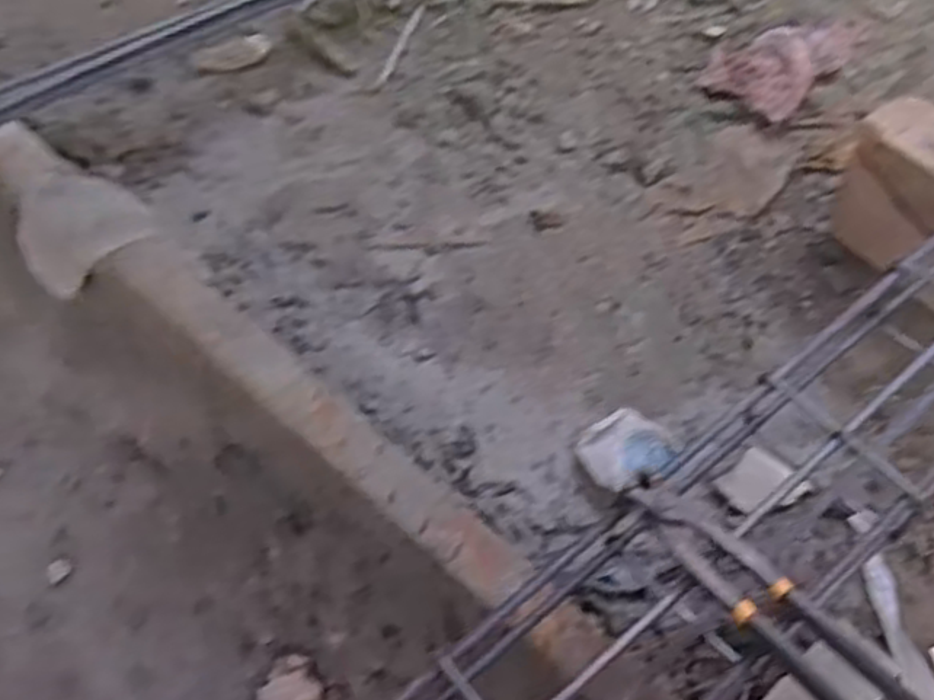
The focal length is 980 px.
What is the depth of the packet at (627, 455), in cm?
92.3
